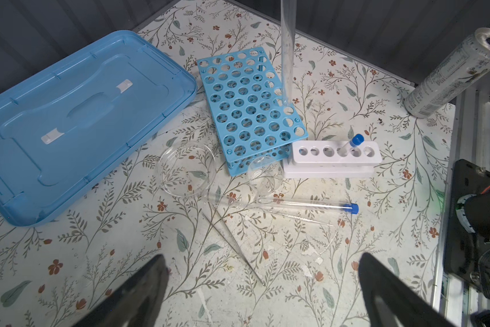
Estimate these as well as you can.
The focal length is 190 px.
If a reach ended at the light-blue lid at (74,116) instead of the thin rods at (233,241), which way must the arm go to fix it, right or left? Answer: Right.
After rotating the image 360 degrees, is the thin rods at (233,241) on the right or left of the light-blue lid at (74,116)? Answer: Right.
